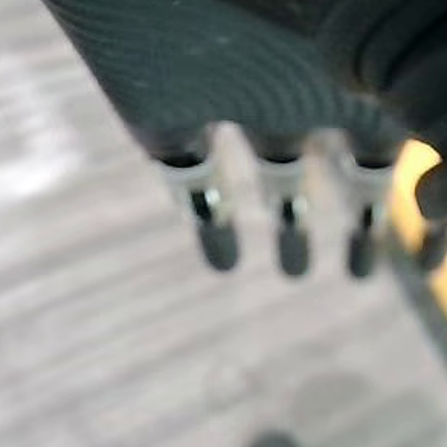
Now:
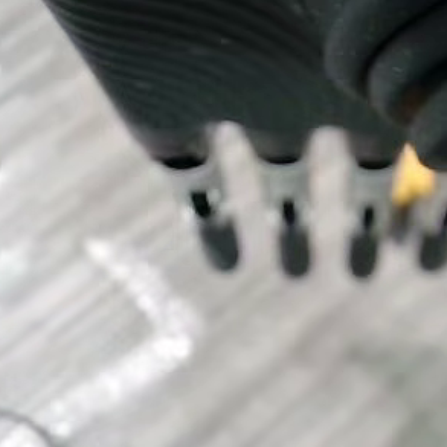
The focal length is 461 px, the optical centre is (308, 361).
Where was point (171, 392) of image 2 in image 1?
[27, 203]
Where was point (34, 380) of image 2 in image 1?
out of view
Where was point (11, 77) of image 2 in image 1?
out of view
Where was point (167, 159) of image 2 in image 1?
on the gripper
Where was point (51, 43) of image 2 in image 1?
out of view
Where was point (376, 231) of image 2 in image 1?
on the gripper
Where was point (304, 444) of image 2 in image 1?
[149, 287]
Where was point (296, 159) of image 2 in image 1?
on the gripper
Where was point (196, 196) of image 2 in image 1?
on the gripper
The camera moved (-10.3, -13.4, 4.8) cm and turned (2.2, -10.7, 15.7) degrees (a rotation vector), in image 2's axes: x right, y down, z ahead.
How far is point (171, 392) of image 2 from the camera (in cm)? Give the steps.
Match in image 1: (27, 203)
Lens distortion: small
Corrected for the turn = (27, 203) rotated by (-2.2, 10.7, -15.7) degrees = (110, 298)
Shift in y = 298 − 392 = -94 px
Pixels from centre = 298 − 361 = -63 px
Depth = (focal length × move down − pixels from centre × move ahead) / shift = (461 × (-13.4) − (-63) × 4.8) / (-94) = (-6177.4 − (-302.4)) / (-94) = -5875 / (-94) = 62.5 cm
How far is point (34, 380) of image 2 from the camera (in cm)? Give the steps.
Match in image 1: out of view, so can't triangulate
Estimated depth ≈ 65.4 cm
